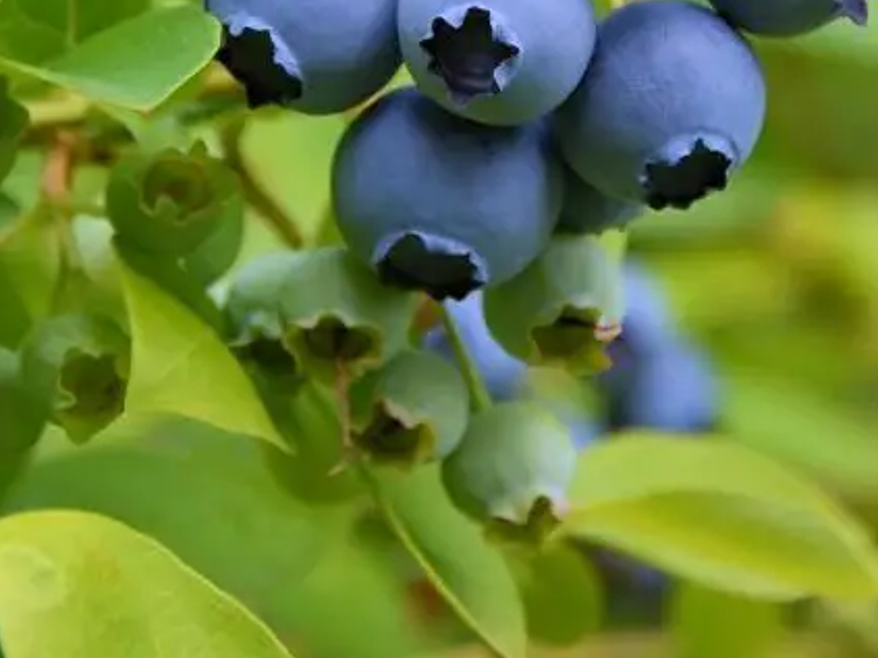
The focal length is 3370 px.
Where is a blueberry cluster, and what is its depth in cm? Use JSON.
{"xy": [528, 5], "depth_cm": 21.0}
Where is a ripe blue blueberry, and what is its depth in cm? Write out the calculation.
Pixel: (443, 194)
Edges: (333, 167), (555, 225)
Size in pixels = sqrt((555 - 333)^2 + (225 - 167)^2) = 229 px
Real size ≈ 1.5 cm
Depth = focal length * real size / size in pixels = 3370 * 1.5 / 229 = 22.1 cm
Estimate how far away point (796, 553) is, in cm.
24.9
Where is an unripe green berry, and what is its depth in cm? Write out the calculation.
Pixel: (318, 314)
Edges: (225, 304), (407, 324)
Size in pixels = sqrt((407 - 225)^2 + (324 - 304)^2) = 183 px
Real size ≈ 1.2 cm
Depth = focal length * real size / size in pixels = 3370 * 1.2 / 183 = 22.1 cm
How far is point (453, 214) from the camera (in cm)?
21.6
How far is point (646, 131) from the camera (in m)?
0.21
